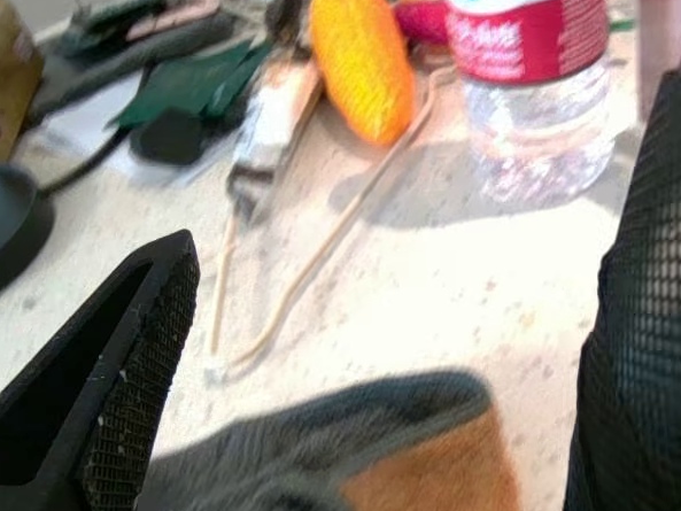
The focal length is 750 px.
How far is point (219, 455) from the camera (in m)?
0.256
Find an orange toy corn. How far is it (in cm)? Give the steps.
Pixel: (360, 48)
Edges: (322, 73), (405, 46)
Apparent size = sqrt((405 - 322)**2 + (73 - 46)**2) = 87 px
Real size ~ 4.7 cm
Depth = focal length * real size / apparent size = 750 * 4.7 / 87 = 40.5 cm
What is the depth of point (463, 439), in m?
0.214
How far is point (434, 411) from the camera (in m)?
0.234
